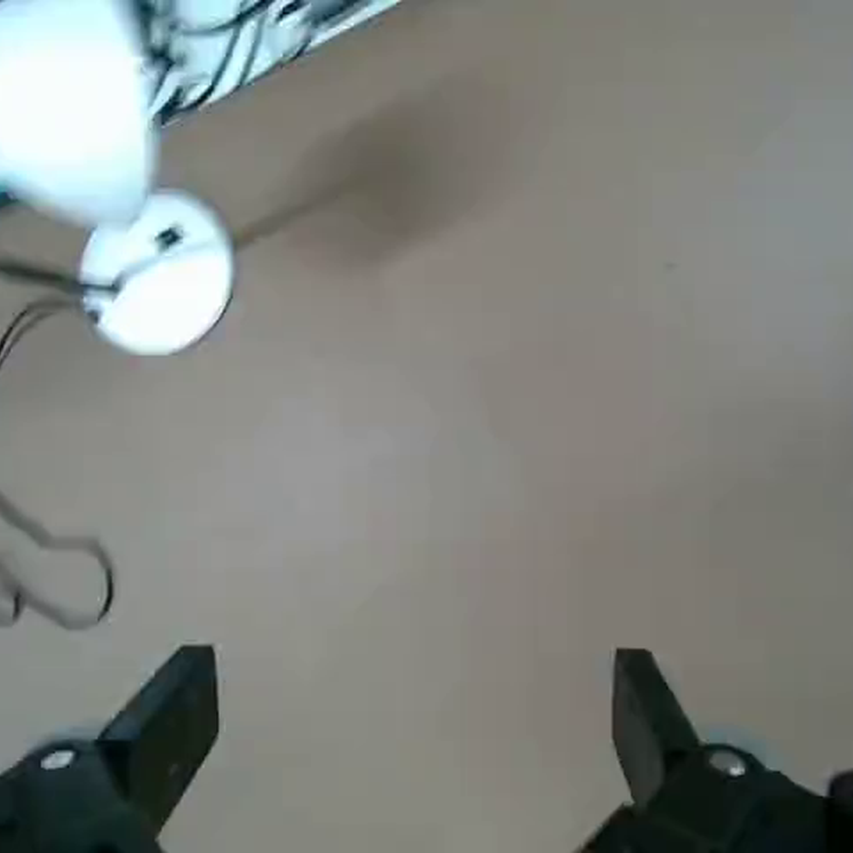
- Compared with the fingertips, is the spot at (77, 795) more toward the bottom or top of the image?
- bottom
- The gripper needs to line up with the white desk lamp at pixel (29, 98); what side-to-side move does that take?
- 17.9 centimeters to the left
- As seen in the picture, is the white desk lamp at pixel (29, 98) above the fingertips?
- yes
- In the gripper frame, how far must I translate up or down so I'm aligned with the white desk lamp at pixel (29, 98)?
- 17.8 centimeters up
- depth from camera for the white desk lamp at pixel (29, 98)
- 29.6 centimeters
